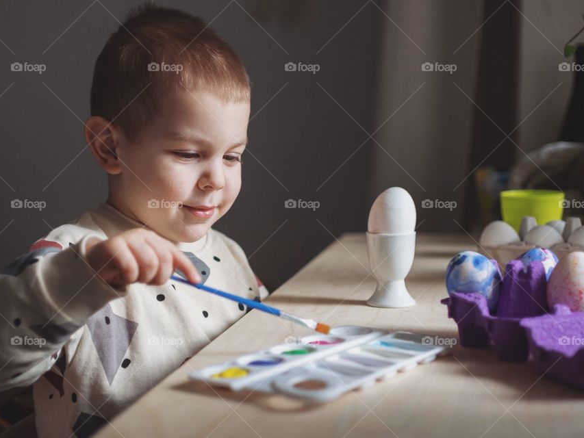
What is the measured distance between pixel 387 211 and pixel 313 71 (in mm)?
1045

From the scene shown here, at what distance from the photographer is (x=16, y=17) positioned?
1733mm

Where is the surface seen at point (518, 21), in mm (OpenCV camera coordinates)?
(609, -531, 1779)

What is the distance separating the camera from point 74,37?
1756mm

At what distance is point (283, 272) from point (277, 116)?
1.51 ft

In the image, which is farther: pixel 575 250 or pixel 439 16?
pixel 439 16

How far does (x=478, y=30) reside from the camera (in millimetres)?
1825

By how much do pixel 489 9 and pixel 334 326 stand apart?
1350mm

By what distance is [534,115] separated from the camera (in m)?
1.79

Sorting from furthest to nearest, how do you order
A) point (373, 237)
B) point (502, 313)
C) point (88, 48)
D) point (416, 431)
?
1. point (88, 48)
2. point (373, 237)
3. point (502, 313)
4. point (416, 431)

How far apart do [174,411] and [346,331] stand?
26cm

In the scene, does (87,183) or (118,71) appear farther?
(87,183)

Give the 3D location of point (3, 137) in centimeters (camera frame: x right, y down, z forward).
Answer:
(-77, -22, 177)

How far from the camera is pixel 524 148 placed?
1.81 m

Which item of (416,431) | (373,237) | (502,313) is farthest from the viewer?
(373,237)

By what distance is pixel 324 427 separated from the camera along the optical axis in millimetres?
487

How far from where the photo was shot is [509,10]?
180 centimetres

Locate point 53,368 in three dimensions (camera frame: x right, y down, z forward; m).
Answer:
(-0.31, 0.19, 0.85)

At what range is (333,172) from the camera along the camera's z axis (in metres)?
1.87

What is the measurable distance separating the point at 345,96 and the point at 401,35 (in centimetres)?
23

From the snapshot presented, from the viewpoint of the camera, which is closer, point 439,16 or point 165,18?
point 165,18

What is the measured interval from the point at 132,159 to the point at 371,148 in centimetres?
103

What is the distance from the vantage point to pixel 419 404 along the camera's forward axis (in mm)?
534
